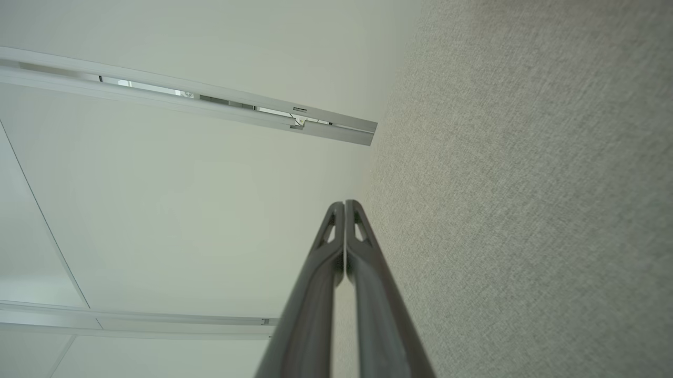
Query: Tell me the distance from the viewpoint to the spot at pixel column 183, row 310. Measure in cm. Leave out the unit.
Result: 116.0
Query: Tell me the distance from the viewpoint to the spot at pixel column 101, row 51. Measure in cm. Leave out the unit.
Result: 58.9
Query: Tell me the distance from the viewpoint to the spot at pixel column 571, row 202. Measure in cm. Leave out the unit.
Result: 12.6
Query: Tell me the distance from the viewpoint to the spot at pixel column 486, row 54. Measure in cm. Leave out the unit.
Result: 19.5
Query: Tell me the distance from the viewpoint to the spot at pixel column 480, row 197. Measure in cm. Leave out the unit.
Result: 18.1
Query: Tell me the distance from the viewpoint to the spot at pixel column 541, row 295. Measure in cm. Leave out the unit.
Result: 13.5
